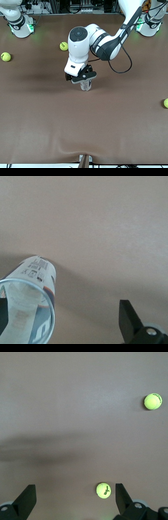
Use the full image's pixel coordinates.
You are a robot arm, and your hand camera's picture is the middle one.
> How far must the jaws travel forward to reach the level of the tennis can at (32, 285) in centimeters? Reply in plain English.
Roughly 4.1 centimetres ahead of the tips.
> What is the two-direction offset between the gripper axis and the tennis can at (32, 285) in centimeters? Reply in plain English.
Slide 3.6 centimetres to the left and 0.8 centimetres up.
